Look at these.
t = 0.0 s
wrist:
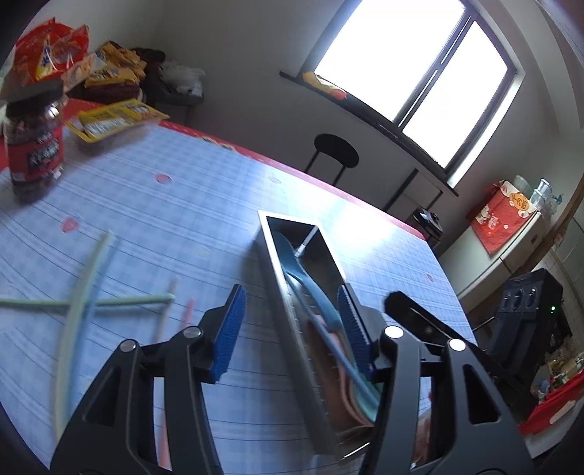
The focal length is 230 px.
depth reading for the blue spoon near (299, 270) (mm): 264
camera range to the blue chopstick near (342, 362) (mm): 190
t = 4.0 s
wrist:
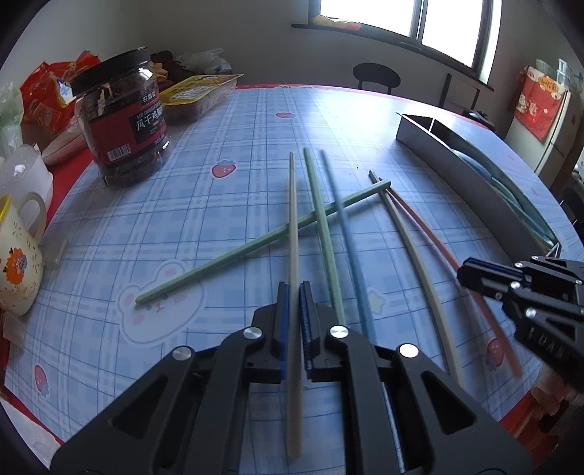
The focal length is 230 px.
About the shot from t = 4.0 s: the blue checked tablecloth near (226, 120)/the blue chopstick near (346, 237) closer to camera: blue chopstick
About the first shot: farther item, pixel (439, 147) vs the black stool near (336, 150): pixel (439, 147)
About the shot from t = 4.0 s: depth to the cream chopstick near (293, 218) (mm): 155
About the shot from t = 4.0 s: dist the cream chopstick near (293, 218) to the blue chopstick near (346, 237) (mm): 41
